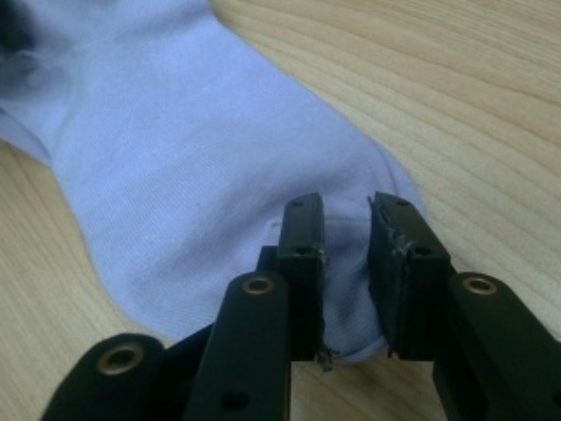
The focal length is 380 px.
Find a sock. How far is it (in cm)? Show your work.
Position in the image: (183, 137)
Endpoints: (107, 287), (283, 74)
Size in pixels = √((283 - 107)² + (287 - 74)²) = 276 px
Real size ≈ 8.8 cm
Depth = focal length · real size / size in pixels = 380 · 8.8 / 276 = 12.1 cm
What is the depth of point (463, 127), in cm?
12.7
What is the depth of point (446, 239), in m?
0.11
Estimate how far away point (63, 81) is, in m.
0.14
